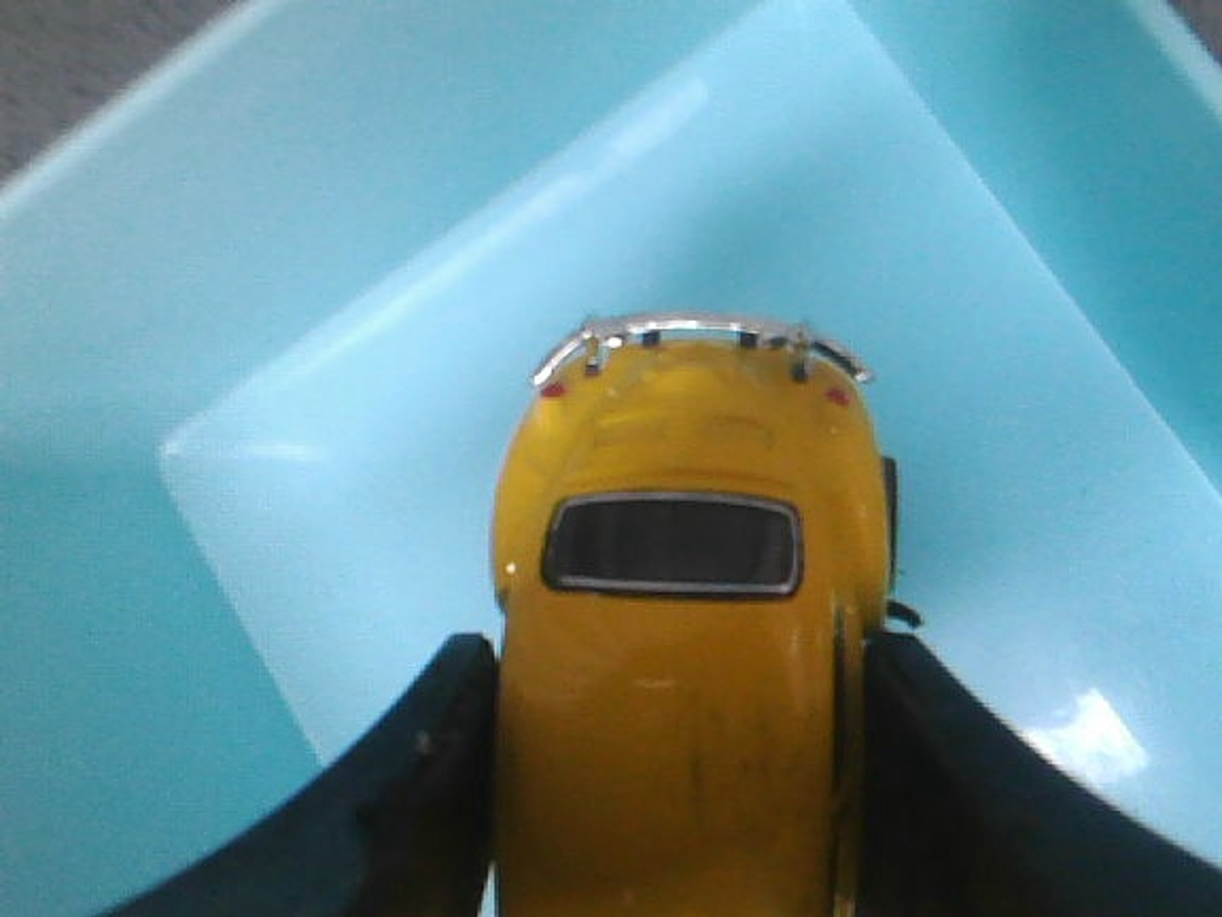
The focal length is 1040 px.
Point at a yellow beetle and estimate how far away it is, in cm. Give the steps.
Pixel: (694, 499)
Edges: (503, 666), (860, 666)
Apparent span = 860 - 503 = 357 px
True span: about 3.4 cm
Distance = focal length * true span / apparent span = 1040 * 3.4 / 357 = 9.9 cm
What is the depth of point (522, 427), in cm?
11.3
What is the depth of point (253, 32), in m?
0.167
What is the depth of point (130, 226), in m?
0.187
